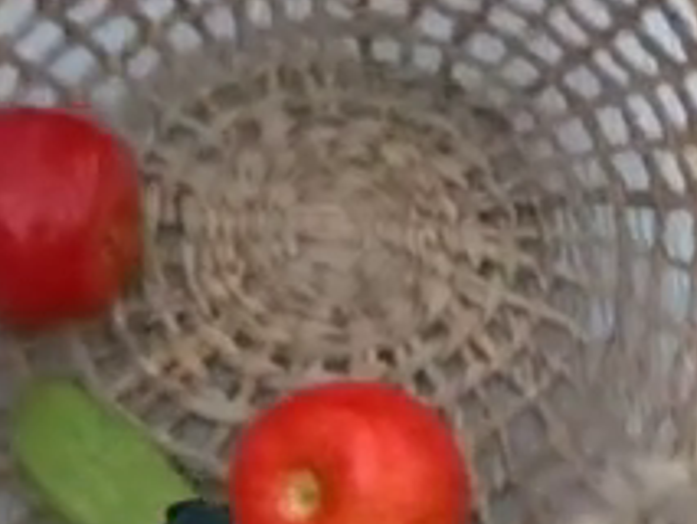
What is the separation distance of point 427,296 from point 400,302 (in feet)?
0.036

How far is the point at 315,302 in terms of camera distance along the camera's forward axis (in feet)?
1.397

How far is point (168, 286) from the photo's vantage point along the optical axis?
17.23 inches

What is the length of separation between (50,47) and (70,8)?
17 millimetres

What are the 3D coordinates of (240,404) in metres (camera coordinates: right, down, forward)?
(-0.039, 0.054, 0.407)

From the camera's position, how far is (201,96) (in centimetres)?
48.1

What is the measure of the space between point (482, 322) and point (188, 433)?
121 millimetres

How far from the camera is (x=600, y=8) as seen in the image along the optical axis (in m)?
0.404

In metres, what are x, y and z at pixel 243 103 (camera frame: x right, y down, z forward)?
(-0.043, -0.068, 0.480)

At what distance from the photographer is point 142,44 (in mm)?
479

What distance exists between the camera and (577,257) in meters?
0.435

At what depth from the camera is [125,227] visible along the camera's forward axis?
39.1 centimetres

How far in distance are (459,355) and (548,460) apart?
0.179 ft

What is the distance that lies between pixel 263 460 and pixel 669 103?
218 millimetres

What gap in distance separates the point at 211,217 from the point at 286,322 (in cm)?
5.8

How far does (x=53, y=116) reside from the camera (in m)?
0.388

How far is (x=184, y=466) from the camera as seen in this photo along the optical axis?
15.38 inches

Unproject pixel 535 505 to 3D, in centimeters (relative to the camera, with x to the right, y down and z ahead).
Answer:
(7.0, 9.0, 38.3)
